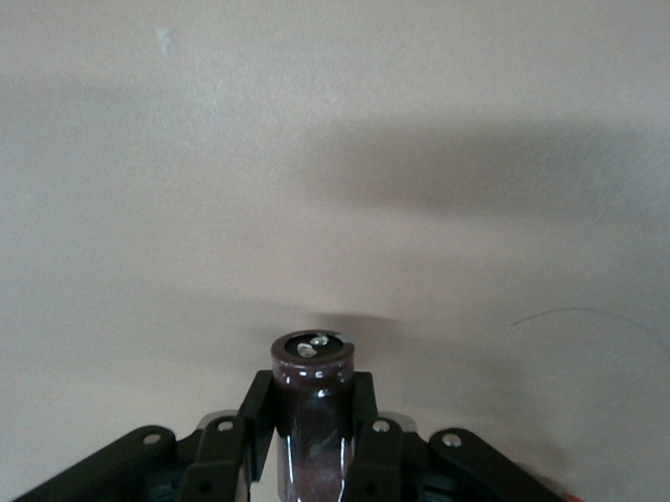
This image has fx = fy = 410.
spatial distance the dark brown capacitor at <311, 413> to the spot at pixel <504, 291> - 8.9 centimetres
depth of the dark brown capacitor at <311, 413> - 14.0 centimetres
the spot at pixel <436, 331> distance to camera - 17.3 centimetres
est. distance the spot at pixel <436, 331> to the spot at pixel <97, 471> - 12.7 centimetres
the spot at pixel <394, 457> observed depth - 9.9 centimetres
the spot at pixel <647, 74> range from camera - 13.6 centimetres
